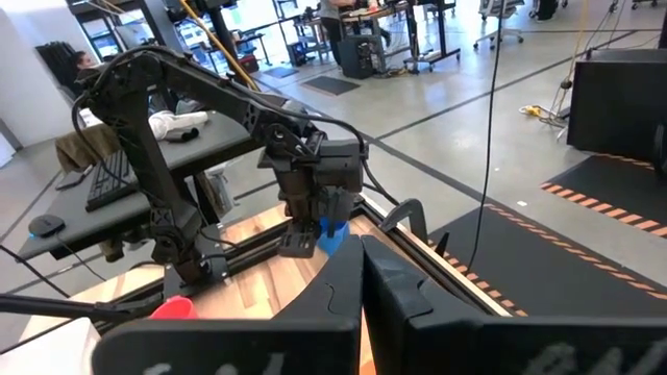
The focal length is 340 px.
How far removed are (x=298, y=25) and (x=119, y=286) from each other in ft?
18.229

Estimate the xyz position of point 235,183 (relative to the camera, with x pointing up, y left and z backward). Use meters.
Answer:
(0.054, 0.834, -2.955)

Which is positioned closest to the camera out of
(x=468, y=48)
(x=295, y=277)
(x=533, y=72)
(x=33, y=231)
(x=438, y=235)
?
(x=295, y=277)

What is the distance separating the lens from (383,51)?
185.56 inches

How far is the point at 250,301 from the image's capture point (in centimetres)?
59.9

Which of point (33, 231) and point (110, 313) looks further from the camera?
point (33, 231)

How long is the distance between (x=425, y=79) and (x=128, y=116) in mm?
4190

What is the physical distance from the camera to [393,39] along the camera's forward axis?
198.49 inches

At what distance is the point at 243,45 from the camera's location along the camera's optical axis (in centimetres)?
557.2

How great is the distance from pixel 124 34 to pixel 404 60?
3.388 m

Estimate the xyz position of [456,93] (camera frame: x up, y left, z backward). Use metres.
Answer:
(1.025, -1.340, -3.568)

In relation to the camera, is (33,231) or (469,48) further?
(469,48)

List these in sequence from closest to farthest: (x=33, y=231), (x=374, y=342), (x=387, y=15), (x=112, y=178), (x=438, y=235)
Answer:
(x=374, y=342), (x=33, y=231), (x=112, y=178), (x=438, y=235), (x=387, y=15)

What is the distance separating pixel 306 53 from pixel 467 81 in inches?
120.56

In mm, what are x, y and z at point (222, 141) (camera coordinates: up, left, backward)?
(138, 304, -951)

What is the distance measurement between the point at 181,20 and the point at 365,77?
14.099ft

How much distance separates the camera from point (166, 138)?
1.083 metres

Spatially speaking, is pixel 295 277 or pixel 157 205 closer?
pixel 157 205

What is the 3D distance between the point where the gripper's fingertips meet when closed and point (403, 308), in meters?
0.045

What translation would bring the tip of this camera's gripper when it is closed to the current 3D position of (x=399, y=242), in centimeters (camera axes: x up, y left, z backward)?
(-7.7, -11.6, -51.1)

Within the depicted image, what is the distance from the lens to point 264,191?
2720mm

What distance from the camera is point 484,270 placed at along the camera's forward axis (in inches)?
61.22

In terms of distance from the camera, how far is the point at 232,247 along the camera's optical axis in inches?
28.25

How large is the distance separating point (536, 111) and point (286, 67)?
4302 millimetres

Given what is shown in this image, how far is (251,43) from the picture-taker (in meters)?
5.597

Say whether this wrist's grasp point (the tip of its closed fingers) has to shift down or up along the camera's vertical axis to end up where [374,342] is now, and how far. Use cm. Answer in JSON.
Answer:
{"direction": "down", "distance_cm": 2.1}

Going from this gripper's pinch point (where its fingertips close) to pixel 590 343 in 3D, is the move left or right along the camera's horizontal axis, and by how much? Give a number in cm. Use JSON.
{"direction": "right", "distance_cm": 1.7}
